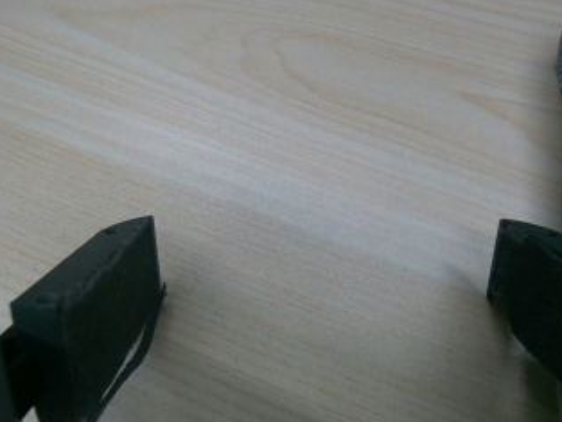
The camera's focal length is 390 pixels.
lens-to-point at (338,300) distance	101 mm.
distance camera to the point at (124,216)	114 mm.
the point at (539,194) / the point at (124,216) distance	124 mm.
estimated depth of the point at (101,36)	152 mm.
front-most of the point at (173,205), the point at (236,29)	The point at (173,205).
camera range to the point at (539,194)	116 mm.
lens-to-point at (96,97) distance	136 mm.
